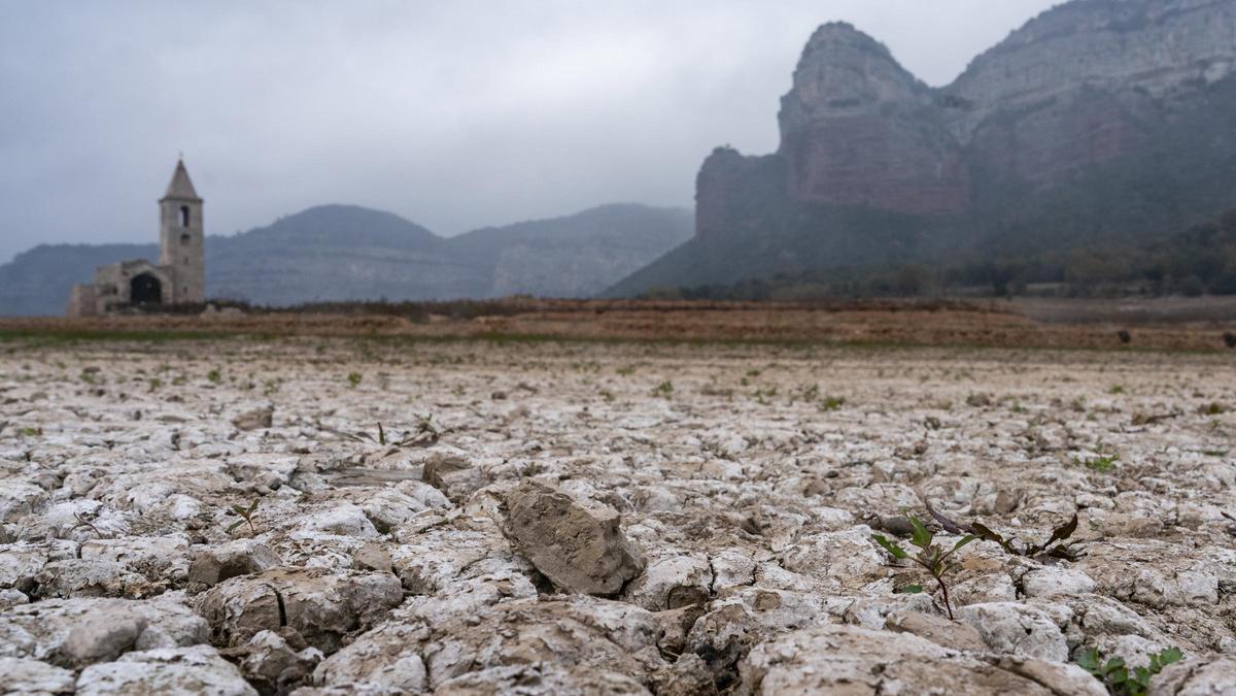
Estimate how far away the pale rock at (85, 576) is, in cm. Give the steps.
Endpoints: (34, 580), (147, 580)
Physical size ≈ 36.3 cm
Size in pixels = 147 - 34 = 113 px
Focal length ≈ 710 px
Depth = focal length × physical size / size in pixels = 710 × 36.3 / 113 = 228.1 cm
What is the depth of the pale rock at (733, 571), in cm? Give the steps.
Endpoints: (711, 566), (756, 566)
Physical size ≈ 16.4 cm
Size in pixels = 756 - 711 = 45 px
Depth = focal length × physical size / size in pixels = 710 × 16.4 / 45 = 258.8 cm
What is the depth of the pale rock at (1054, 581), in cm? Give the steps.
Endpoints: (1022, 588), (1095, 582)
Physical size ≈ 24.5 cm
Size in pixels = √((1095 - 1022)² + (588 - 582)²) = 73 px
Depth = focal length × physical size / size in pixels = 710 × 24.5 / 73 = 238.3 cm
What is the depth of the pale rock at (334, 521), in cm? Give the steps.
Endpoints: (291, 533), (378, 532)
Physical size ≈ 35.8 cm
Size in pixels = √((378 - 291)² + (533 - 532)²) = 87 px
Depth = focal length × physical size / size in pixels = 710 × 35.8 / 87 = 292.2 cm
